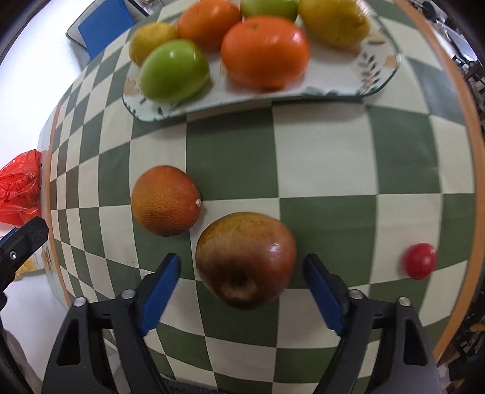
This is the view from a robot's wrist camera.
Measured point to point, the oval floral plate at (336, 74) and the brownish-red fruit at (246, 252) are 14.4 cm apart.
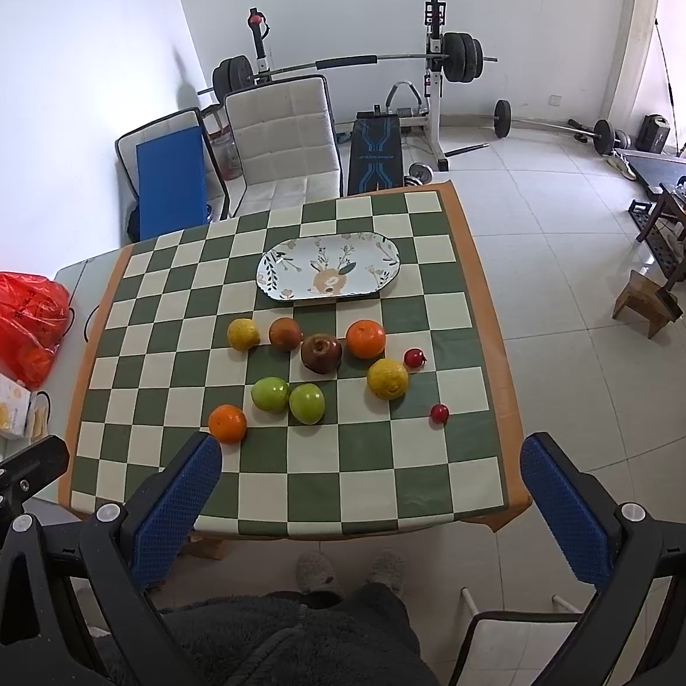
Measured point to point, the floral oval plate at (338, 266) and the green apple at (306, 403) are 28.0 cm apart.
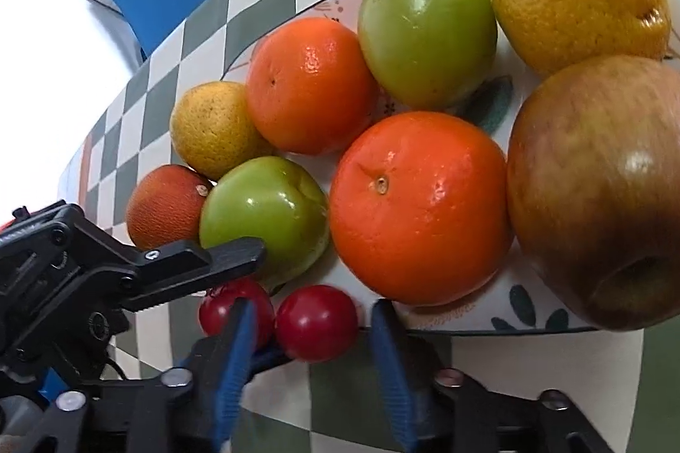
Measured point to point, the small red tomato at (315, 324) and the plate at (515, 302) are 7.0 cm apart.
